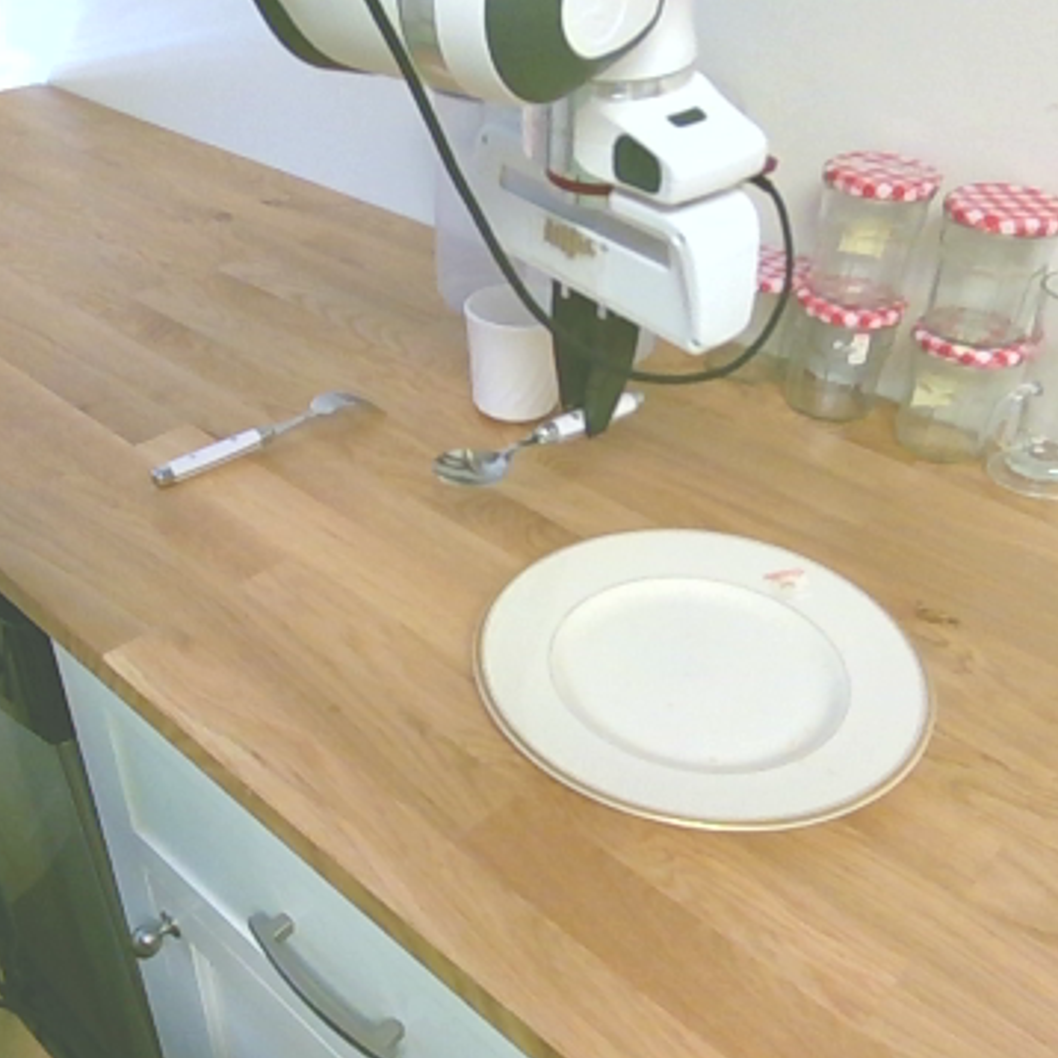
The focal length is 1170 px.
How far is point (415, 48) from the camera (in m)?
0.50
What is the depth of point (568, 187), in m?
0.61
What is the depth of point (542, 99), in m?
0.50
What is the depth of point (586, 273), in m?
0.65
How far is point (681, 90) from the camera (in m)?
0.58
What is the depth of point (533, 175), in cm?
65.8
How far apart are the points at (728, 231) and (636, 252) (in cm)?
5.3
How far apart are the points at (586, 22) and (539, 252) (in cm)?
20.0
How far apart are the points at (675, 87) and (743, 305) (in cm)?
11.2
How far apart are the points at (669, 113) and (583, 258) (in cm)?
9.5
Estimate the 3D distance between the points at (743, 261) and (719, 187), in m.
0.04
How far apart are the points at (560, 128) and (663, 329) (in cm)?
11.4
